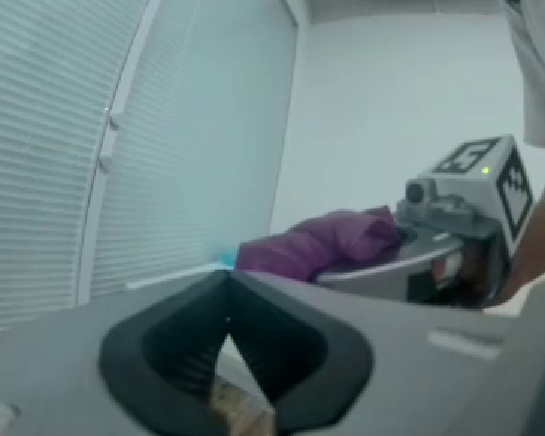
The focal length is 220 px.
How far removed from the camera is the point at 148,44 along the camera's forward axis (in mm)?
435

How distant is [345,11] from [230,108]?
5.280 feet

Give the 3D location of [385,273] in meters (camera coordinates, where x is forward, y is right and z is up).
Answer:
(0.135, 0.067, -0.034)

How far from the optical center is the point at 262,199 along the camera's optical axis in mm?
1298

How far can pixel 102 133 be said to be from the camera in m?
0.410

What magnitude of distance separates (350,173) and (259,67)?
0.820m

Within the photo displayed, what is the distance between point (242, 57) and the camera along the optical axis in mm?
837

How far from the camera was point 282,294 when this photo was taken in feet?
0.305

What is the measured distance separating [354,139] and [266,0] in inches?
39.15

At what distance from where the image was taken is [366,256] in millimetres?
144

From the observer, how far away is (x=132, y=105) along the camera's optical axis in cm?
46.0

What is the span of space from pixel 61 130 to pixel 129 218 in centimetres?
30.0

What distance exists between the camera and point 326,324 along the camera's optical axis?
7.0cm

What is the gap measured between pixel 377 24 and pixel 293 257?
82.11 inches

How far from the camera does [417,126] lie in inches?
49.95

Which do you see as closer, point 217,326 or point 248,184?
point 217,326

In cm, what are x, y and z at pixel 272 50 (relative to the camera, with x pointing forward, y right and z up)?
(106.1, 4.5, 93.5)

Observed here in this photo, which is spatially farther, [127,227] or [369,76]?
[369,76]

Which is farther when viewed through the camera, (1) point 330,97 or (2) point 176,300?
(1) point 330,97

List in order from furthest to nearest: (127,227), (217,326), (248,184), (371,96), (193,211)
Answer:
(371,96), (248,184), (193,211), (127,227), (217,326)

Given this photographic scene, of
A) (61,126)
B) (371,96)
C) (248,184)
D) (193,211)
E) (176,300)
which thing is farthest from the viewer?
(371,96)

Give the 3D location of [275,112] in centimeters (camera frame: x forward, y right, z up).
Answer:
(122.6, 3.7, 60.4)

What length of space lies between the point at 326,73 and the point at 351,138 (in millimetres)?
538
